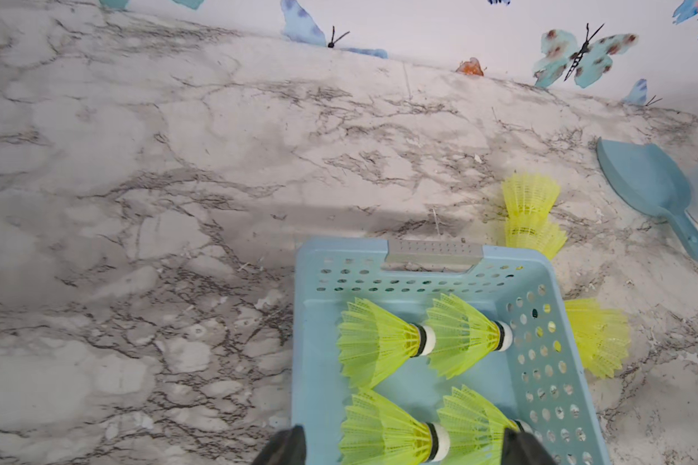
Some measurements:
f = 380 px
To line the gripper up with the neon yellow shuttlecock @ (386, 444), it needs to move one centimetre left.
